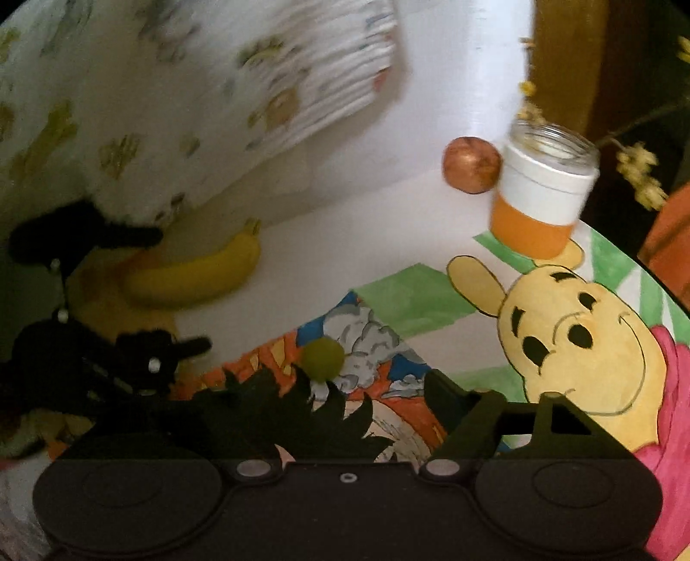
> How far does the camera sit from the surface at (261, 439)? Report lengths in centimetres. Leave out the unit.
16.3
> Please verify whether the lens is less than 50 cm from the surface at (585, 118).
Yep
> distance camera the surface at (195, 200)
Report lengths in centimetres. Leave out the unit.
21.6
